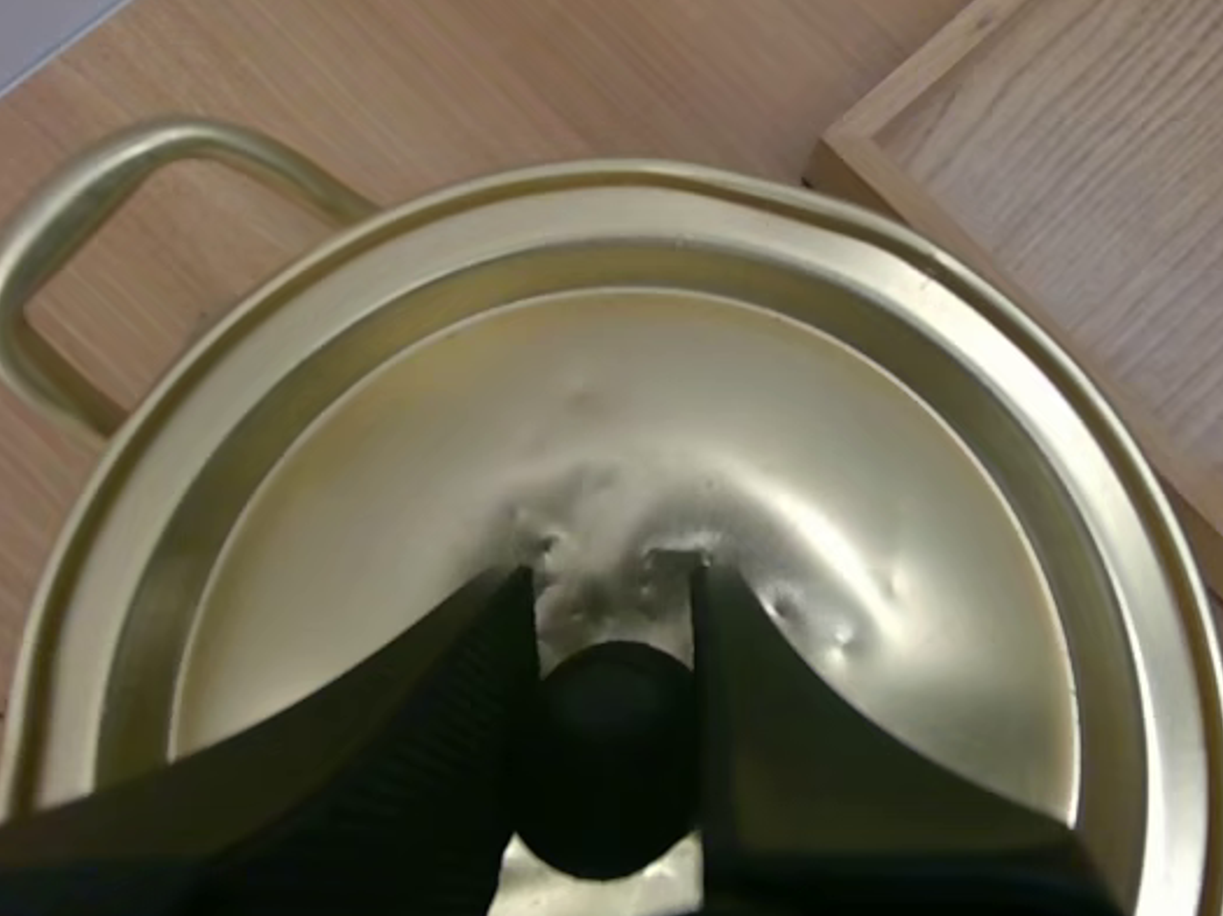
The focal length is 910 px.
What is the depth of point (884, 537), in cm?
13.6
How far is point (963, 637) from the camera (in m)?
0.13
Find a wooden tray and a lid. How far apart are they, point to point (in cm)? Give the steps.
Wooden tray: pixel (1172, 131), depth ≈ 21.9 cm
Lid: pixel (571, 371), depth ≈ 14.1 cm
Gap in the image plane ≈ 14.6 cm
Depth gap = 21.9 - 14.1 = 7.8 cm
Distance = √(gap in the image plane² + depth gap²) = √(14.6² + 7.8²) = 16.6 cm
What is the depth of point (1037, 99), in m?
0.22
